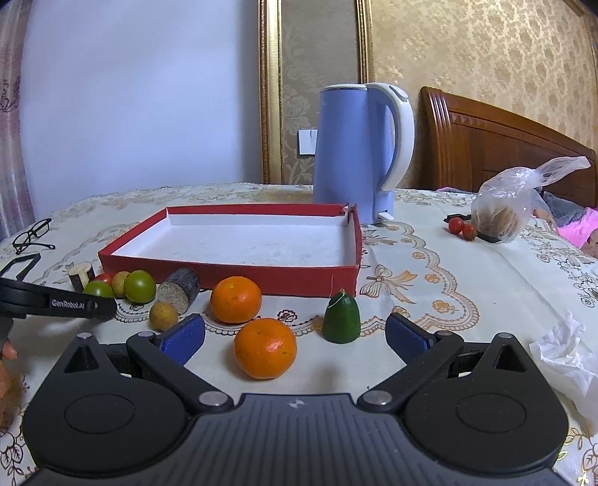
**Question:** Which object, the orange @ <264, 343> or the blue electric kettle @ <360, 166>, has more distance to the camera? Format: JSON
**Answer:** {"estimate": "blue electric kettle"}

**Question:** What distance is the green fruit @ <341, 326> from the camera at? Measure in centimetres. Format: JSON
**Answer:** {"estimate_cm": 20.9}

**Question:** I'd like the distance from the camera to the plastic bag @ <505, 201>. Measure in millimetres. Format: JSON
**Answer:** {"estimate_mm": 333}

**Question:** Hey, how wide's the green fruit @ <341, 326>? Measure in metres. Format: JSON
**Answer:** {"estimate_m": 0.028}

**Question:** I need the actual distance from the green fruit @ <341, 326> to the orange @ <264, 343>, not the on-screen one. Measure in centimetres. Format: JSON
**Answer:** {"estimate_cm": 6.6}

